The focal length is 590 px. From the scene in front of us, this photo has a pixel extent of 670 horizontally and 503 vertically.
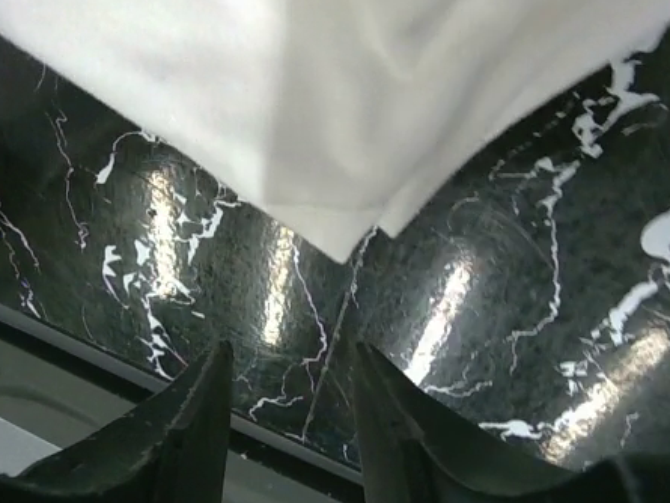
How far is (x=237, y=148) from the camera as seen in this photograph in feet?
0.456

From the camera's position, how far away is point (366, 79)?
123mm

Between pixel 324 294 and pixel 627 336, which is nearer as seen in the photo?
pixel 627 336

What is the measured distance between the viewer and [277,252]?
0.208 metres

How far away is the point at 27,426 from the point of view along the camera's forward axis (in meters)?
0.417

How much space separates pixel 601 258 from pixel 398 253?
0.189ft

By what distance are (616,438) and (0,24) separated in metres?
0.223

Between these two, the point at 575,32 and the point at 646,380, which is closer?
the point at 575,32

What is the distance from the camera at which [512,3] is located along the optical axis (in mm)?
107

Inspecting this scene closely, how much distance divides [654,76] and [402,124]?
0.182ft

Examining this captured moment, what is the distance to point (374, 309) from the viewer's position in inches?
8.21

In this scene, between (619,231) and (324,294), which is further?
(324,294)

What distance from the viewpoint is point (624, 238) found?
15.8 cm

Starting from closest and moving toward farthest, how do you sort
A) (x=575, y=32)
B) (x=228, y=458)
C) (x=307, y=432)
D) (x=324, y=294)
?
1. (x=575, y=32)
2. (x=324, y=294)
3. (x=307, y=432)
4. (x=228, y=458)

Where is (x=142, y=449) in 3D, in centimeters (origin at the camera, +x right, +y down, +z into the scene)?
(-2.7, 2.8, 8.0)

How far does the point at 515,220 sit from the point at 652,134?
39 millimetres

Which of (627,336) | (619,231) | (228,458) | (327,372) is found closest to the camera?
(619,231)

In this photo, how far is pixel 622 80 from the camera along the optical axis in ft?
0.440

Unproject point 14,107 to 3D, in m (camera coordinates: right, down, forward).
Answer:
(-0.117, -0.053, 0.210)

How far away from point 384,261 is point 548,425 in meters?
0.087

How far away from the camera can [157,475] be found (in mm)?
73

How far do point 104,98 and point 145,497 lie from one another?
11.0cm

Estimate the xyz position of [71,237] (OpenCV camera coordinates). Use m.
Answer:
(-0.114, -0.006, 0.249)
